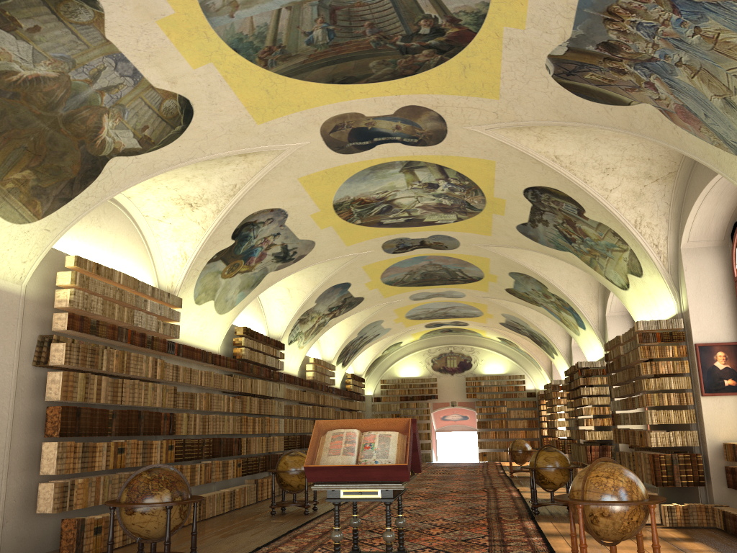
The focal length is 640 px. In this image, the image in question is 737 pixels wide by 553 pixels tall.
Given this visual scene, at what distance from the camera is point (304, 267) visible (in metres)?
19.1

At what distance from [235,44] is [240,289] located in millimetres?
8925

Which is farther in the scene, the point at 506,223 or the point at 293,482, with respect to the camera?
the point at 506,223

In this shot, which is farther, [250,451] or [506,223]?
[250,451]

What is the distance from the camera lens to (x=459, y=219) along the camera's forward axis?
17410 mm

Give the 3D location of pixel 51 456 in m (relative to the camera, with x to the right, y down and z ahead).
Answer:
(-4.93, 2.61, 9.92)

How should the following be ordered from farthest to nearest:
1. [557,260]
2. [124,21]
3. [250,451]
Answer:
[557,260] → [250,451] → [124,21]

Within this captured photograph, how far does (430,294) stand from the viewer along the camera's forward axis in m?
27.3

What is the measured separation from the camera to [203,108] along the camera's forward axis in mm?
10386

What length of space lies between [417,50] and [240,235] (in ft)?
22.9

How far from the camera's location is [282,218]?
15.4 m

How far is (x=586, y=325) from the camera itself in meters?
21.1

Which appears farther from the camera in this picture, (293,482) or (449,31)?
(293,482)

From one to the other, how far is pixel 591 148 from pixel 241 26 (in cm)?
670

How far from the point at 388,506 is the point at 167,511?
2.85m

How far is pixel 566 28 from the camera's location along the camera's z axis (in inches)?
329

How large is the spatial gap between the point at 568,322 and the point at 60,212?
58.3ft

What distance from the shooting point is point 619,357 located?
47.3ft

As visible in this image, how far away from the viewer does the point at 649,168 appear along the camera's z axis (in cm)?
1204

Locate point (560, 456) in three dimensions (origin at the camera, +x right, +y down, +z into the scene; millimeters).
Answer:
(4161, 3635, 13844)

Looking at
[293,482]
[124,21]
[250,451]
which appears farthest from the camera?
[250,451]

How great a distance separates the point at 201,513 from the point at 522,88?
1068 centimetres

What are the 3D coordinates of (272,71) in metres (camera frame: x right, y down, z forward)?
(-1.51, -3.42, 10.02)
